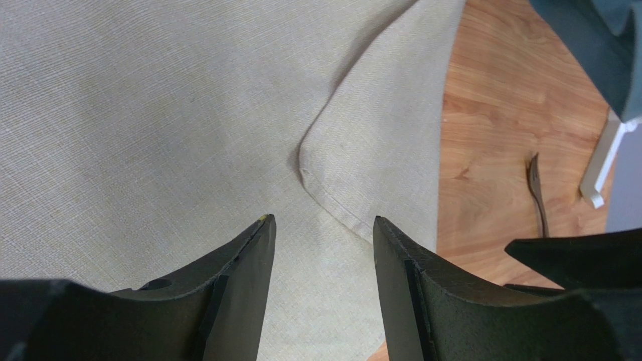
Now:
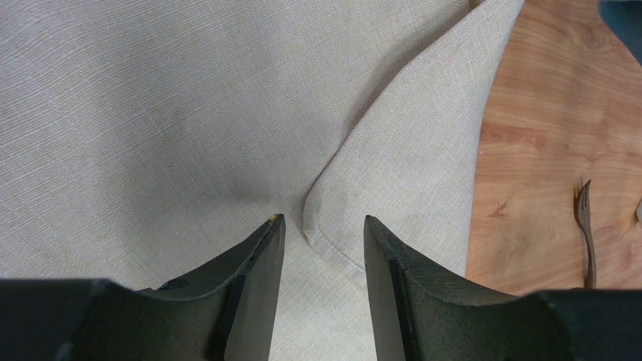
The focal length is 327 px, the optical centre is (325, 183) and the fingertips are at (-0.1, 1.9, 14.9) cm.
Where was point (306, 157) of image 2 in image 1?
[301, 107]
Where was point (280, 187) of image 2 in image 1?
[280, 131]
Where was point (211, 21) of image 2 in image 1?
out of view
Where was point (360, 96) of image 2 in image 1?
[343, 61]
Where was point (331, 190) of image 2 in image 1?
[321, 139]
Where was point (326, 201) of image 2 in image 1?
[317, 149]
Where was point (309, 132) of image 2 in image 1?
[302, 86]
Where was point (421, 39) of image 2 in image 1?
[391, 15]
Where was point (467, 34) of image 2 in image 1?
[427, 10]
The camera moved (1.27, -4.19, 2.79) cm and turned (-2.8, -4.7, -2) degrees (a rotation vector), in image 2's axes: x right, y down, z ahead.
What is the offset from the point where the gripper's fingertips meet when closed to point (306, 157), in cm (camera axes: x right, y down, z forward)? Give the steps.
Same point in image 1: (301, 107)
Lens distortion: small
Without the rotation = (301, 107) rotated by (2.8, 4.7, 2) degrees = (331, 90)
Disparity in y = 90 − 157 = -67 px
Pixels from centre = 90 − 183 = -93 px
Depth = (focal length × move down − pixels from centre × move ahead) / disparity = (327 × (-4.19) − (-93) × 2.79) / (-67) = (-1370.13 − (-259.47)) / (-67) = -1110.66 / (-67) = 16.6 cm
Right of the camera = (x − centre x) × depth / focal length = (306 − 325) × 16.6 / 327 = -1.0 cm
Down from the camera = (y − centre y) × depth / focal length = (157 − 183) × 16.6 / 327 = -1.3 cm
From the fingertips = (right, down, depth) − fingertips = (-1.0, -1.3, 16.6) − (-0.1, 1.9, 14.9) = (-0.9, -3.2, 1.7) cm
Between the fingers? no
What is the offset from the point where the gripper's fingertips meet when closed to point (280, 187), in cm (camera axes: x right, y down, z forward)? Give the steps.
Same point in image 1: (280, 131)
Lens distortion: small
Without the rotation = (280, 131) rotated by (2.8, 4.7, 2) degrees = (309, 114)
Disparity in y = 114 − 187 = -73 px
Pixels from centre = 114 − 183 = -69 px
Depth = (focal length × move down − pixels from centre × move ahead) / disparity = (327 × (-4.19) − (-69) × 2.79) / (-73) = (-1370.13 − (-192.51)) / (-73) = -1177.62 / (-73) = 16.1 cm
Right of the camera = (x − centre x) × depth / focal length = (280 − 325) × 16.1 / 327 = -2.2 cm
Down from the camera = (y − centre y) × depth / focal length = (187 − 183) × 16.1 / 327 = 0.2 cm
From the fingertips = (right, down, depth) − fingertips = (-2.2, 0.2, 16.1) − (-0.1, 1.9, 14.9) = (-2.1, -1.7, 1.2) cm
Between the fingers? no
